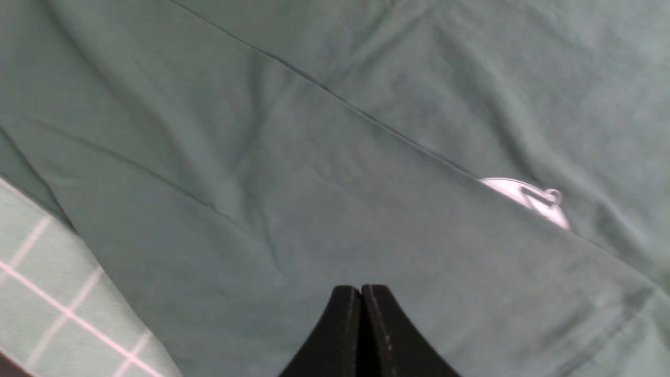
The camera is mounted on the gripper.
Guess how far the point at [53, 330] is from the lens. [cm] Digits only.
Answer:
27.9
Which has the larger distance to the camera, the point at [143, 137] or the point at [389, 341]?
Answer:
point at [143, 137]
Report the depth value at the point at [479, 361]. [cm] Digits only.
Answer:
26.8
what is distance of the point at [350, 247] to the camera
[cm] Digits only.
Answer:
28.0
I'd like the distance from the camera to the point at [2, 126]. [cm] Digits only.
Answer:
30.4
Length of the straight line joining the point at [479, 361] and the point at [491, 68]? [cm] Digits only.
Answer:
17.7
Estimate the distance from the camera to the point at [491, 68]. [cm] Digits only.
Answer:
30.1
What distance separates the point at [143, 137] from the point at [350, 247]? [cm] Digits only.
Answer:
14.8
